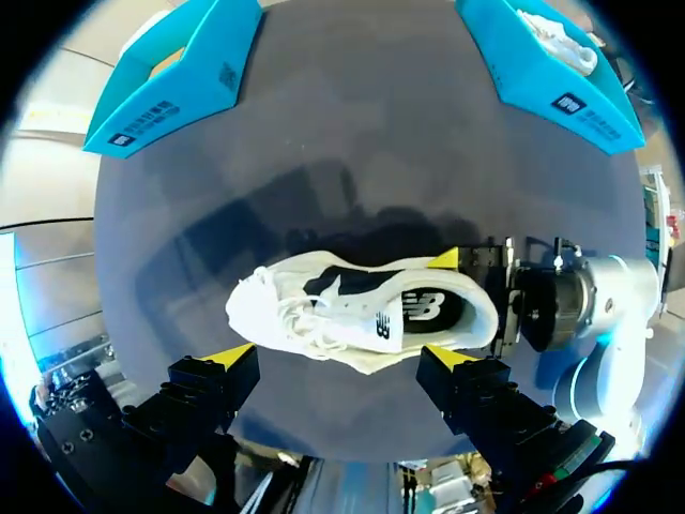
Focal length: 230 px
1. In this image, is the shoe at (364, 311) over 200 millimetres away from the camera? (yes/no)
No
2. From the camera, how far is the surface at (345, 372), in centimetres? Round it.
Roughly 29 centimetres
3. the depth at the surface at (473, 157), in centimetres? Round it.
Roughly 23 centimetres
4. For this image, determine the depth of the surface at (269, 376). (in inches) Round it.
Roughly 12 inches
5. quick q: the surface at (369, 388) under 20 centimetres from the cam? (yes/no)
No
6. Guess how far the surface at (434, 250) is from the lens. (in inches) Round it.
Roughly 10 inches
